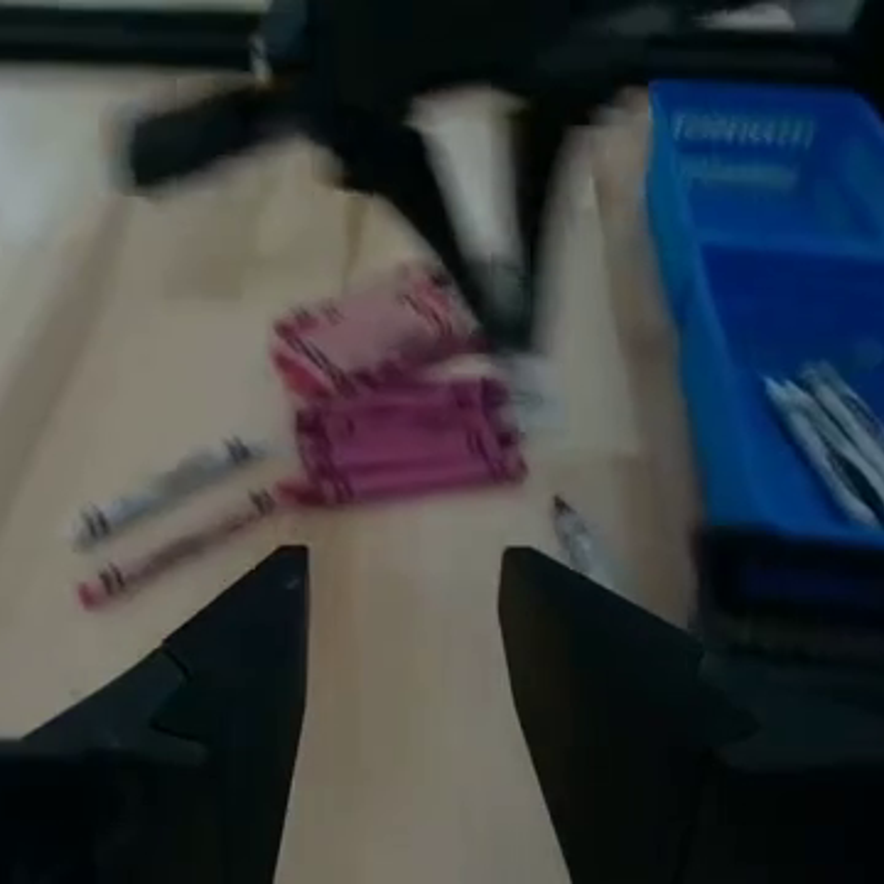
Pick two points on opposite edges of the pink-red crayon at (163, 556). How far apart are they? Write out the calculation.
Physical size ≈ 7.8 cm
Edge pixels: (79, 599), (276, 499)
Apparent size = √((276 - 79)² + (599 - 499)²) = 221 px
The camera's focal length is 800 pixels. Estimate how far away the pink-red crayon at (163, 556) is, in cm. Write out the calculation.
Distance from the camera = focal length · physical size / apparent size = 800 · 7.8 / 221 = 28.2 cm
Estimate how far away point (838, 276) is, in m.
0.324
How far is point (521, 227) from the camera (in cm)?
21.9
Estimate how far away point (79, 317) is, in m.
0.379
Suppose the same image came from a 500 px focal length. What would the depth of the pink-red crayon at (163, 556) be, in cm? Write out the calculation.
Distance from the camera = focal length · physical size / apparent size = 500 · 7.8 / 221 = 17.6 cm
